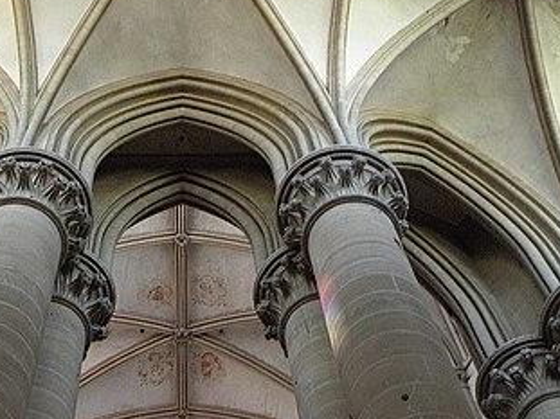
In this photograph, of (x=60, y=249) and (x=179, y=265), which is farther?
(x=179, y=265)

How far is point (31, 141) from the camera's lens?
10.4 meters

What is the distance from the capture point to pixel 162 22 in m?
12.2

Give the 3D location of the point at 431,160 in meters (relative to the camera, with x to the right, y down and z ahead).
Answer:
(1.50, -0.49, 11.92)

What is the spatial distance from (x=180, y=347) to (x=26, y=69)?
5774 mm

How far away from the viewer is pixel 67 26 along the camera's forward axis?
1190 centimetres

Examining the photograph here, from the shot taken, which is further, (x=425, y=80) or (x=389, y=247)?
(x=425, y=80)

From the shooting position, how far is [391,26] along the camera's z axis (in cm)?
1228

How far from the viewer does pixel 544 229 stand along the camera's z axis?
1123cm

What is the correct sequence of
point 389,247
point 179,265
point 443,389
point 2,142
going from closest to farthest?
point 443,389 < point 389,247 < point 2,142 < point 179,265

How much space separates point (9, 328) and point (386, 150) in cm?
526

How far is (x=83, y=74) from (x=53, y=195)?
8.51 feet

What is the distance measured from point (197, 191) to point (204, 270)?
406cm

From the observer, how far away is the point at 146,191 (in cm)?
1172

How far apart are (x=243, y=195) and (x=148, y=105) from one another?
1.32 m

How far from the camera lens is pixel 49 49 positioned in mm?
11702

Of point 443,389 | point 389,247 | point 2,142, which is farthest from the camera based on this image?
point 2,142

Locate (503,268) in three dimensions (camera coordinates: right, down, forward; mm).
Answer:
(2109, 557, 11494)

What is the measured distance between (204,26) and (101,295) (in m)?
3.73

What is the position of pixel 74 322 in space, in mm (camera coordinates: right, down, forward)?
(-1624, 900, 9307)

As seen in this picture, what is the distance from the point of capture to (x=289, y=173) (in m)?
10.0

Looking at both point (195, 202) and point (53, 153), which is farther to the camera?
point (195, 202)

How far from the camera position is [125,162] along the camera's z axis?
11.9 m
